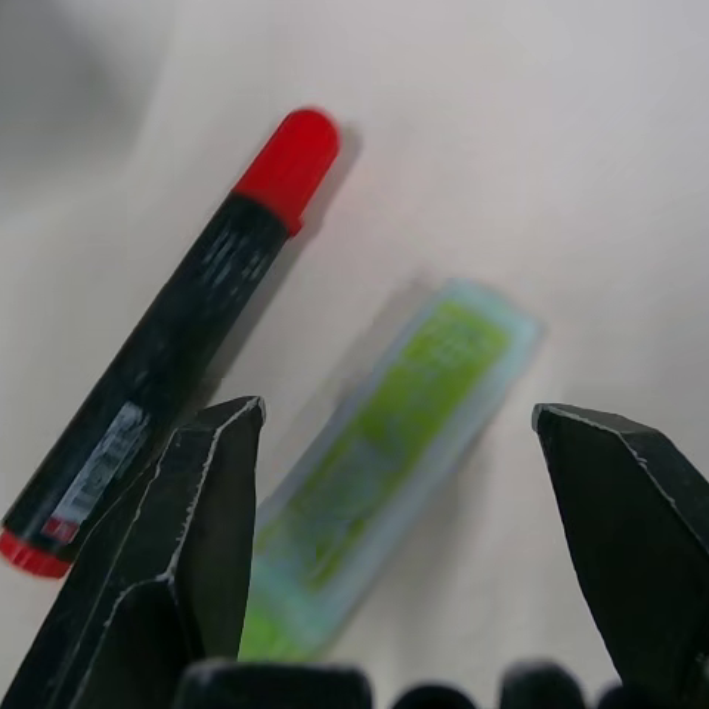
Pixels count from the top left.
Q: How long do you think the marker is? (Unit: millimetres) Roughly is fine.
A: 126mm
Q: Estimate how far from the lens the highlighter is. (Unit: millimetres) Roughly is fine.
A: 132mm
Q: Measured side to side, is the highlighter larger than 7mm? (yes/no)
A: Yes
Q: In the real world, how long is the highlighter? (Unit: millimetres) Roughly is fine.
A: 125mm
